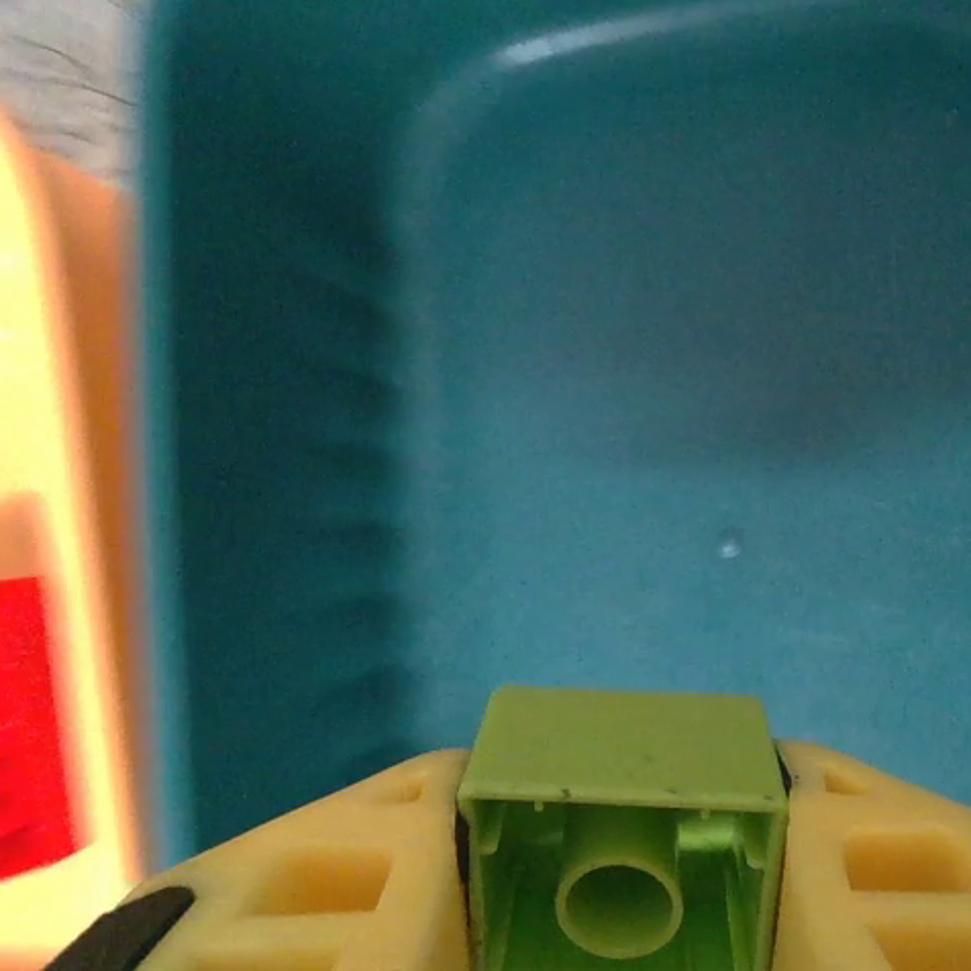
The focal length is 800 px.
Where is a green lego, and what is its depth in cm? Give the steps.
Location: (625, 814)
Edge pixels: (470, 833), (784, 833)
Size in pixels = 784 - 470 = 314 px
Physical size ≈ 3.3 cm
Distance = focal length × physical size / size in pixels = 800 × 3.3 / 314 = 8.4 cm
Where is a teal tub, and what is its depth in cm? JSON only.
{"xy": [784, 351], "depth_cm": 15.8}
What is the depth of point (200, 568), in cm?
11.9
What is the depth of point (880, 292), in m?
0.154
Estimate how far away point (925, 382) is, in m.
0.153
